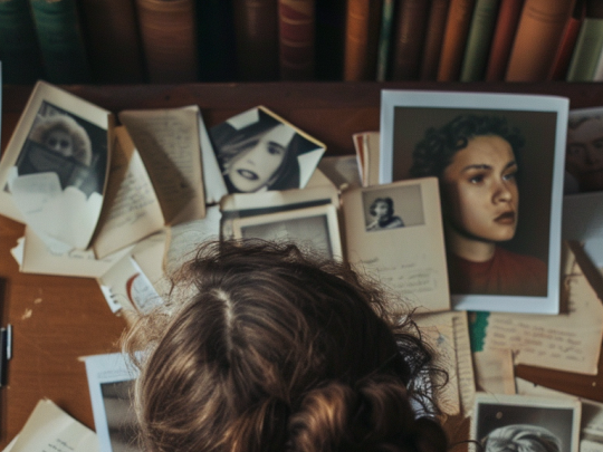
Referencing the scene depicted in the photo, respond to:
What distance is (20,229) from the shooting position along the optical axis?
963 mm

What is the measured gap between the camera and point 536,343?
0.94 m

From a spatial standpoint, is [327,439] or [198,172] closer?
[327,439]

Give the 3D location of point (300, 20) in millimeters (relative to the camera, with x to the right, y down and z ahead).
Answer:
(-1, -266, 1023)

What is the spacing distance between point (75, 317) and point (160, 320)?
0.28 meters

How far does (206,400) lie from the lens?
1.67 feet

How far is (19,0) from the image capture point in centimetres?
98

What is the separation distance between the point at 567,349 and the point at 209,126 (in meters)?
0.52

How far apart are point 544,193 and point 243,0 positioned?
46 cm

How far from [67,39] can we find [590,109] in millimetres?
685

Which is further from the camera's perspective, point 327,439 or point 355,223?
point 355,223

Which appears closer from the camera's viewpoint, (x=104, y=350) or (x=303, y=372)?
(x=303, y=372)

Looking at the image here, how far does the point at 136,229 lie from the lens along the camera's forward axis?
37.8 inches

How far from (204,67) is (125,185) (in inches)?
9.7

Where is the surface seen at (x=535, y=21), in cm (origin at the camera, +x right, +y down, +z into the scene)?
(30, -26, 101)

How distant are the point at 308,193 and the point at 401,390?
492 mm

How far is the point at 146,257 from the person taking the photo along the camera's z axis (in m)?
0.96

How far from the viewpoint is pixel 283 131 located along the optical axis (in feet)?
3.30

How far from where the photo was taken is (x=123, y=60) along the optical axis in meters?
1.08

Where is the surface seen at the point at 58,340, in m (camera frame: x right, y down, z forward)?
(-0.29, 0.14, 0.92)

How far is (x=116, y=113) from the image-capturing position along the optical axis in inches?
39.5
